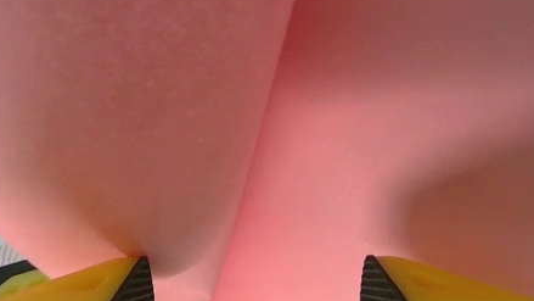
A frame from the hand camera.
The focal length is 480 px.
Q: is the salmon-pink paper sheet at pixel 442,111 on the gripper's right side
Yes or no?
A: yes
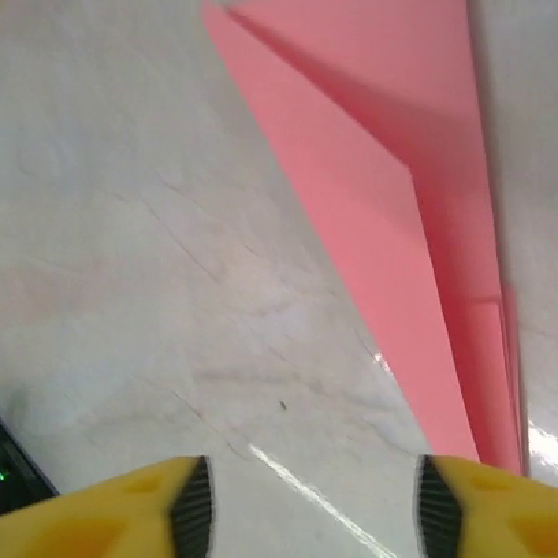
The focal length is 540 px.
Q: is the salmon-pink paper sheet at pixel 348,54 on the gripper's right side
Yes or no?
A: yes
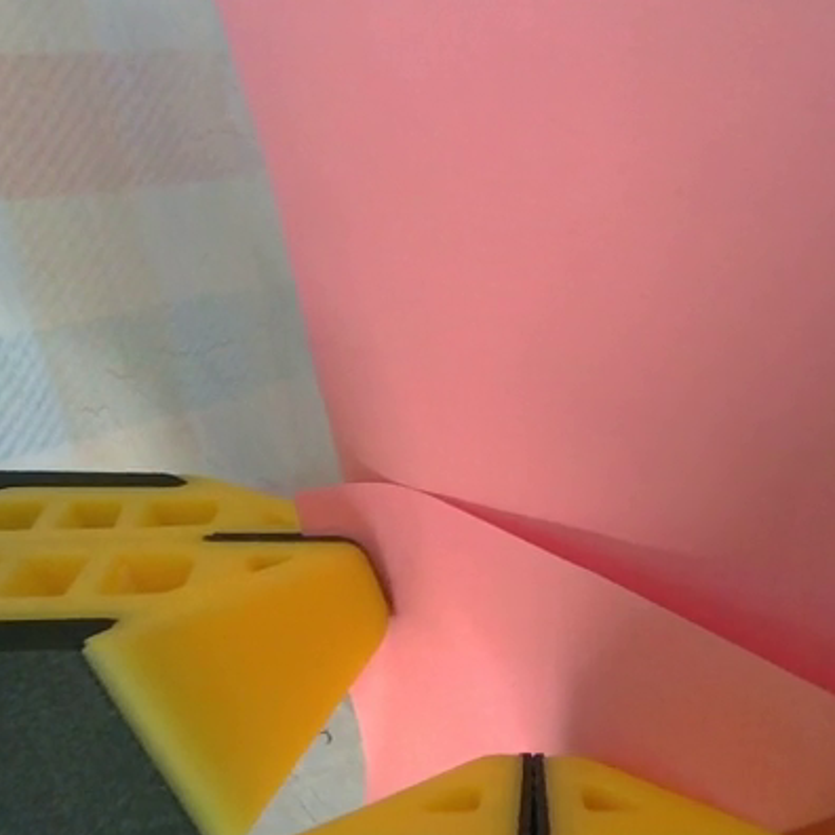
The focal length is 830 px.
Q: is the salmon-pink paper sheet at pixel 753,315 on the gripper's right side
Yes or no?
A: yes
